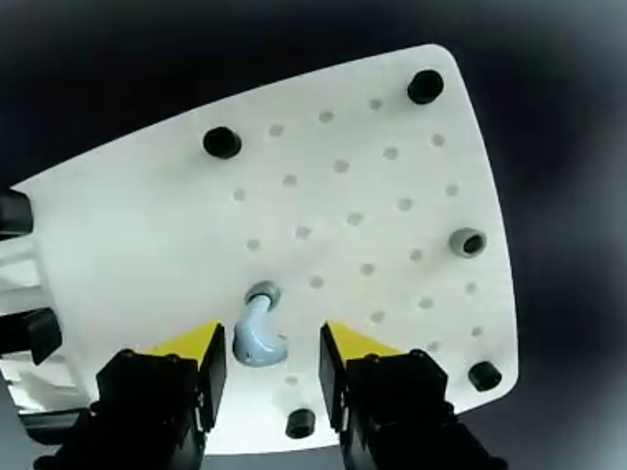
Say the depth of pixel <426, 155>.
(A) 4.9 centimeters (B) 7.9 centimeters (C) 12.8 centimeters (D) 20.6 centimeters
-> (C) 12.8 centimeters
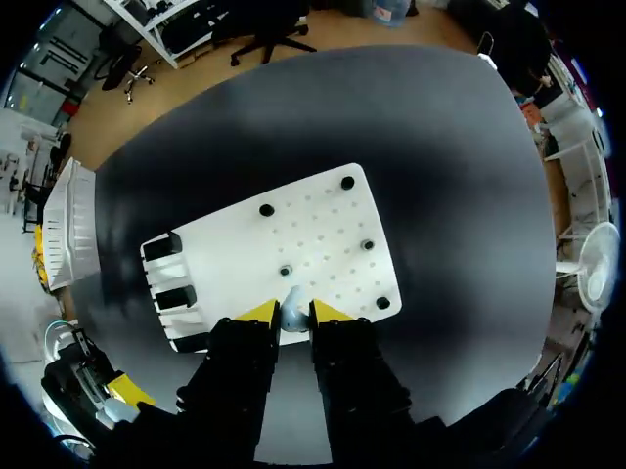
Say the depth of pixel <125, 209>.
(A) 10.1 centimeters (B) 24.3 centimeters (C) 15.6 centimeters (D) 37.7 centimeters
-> (B) 24.3 centimeters
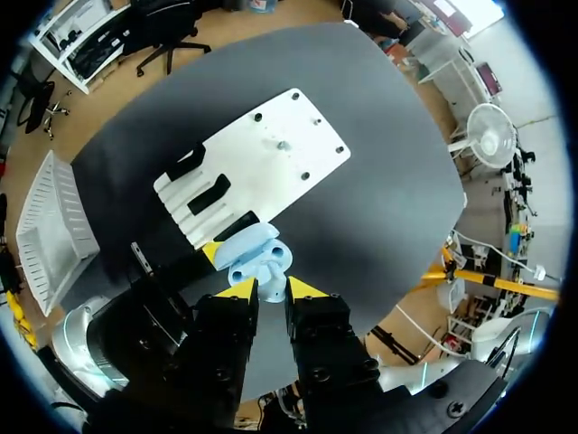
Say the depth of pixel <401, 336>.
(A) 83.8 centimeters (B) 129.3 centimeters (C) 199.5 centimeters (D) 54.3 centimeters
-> (B) 129.3 centimeters
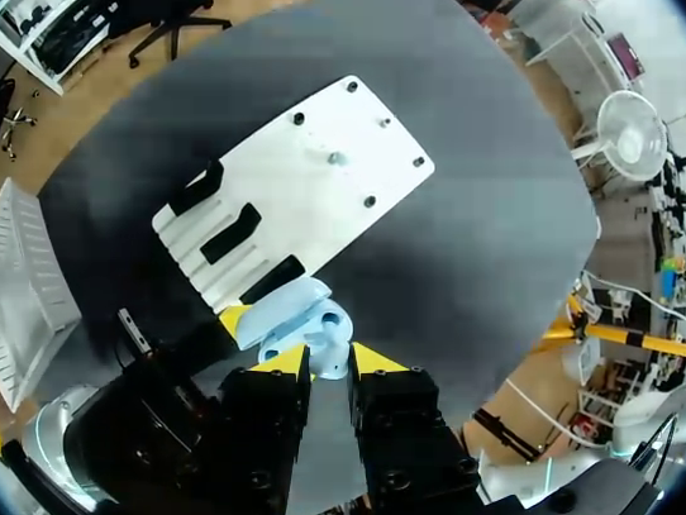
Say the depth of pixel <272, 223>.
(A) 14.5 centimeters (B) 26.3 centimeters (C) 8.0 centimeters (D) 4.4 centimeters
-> (B) 26.3 centimeters
